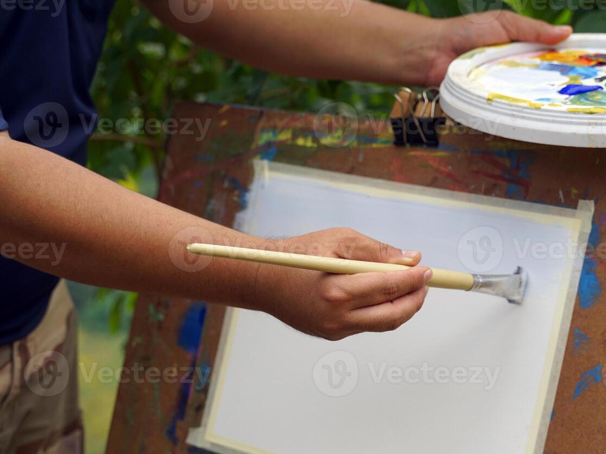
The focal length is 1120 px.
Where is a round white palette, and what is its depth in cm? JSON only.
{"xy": [598, 91], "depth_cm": 103.2}
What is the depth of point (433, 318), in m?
1.100
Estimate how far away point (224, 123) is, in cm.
125.3
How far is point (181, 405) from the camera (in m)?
1.219
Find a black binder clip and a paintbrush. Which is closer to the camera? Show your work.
Black binder clip: pixel (416, 118), depth ~ 112.2 cm
Paintbrush: pixel (347, 265), depth ~ 90.8 cm
Depths: 90.8 < 112.2
Answer: paintbrush
